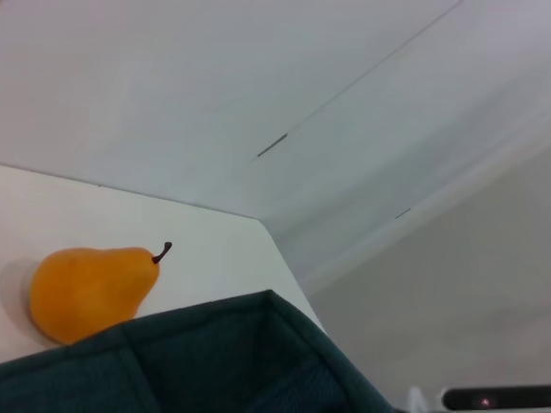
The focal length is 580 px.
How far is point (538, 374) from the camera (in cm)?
145.6
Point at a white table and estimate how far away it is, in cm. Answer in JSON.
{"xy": [206, 249], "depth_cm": 66.6}
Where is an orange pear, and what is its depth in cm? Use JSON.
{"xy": [89, 290], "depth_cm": 37.3}
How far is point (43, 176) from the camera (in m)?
0.490
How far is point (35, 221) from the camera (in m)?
0.451
